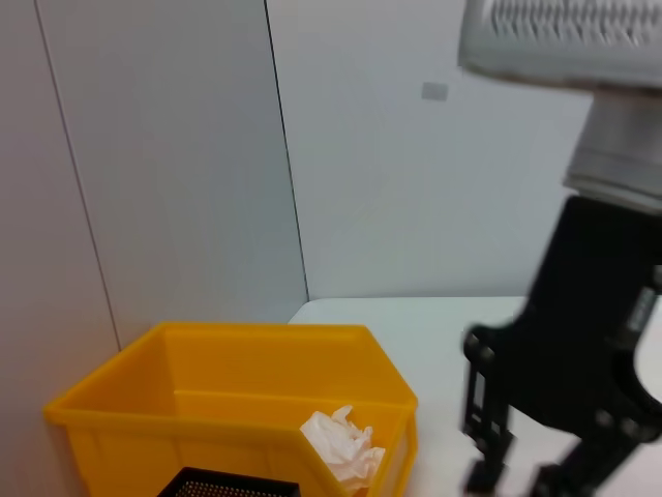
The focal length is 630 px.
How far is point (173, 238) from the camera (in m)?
0.568
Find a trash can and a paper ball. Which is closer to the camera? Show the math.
Trash can: pixel (206, 379), depth ≈ 52.7 cm
Paper ball: pixel (340, 442), depth ≈ 45.2 cm
Comparison: 45.2 < 52.7
Closer to the camera: paper ball
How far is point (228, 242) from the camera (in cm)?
66.6
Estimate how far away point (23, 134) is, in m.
0.407
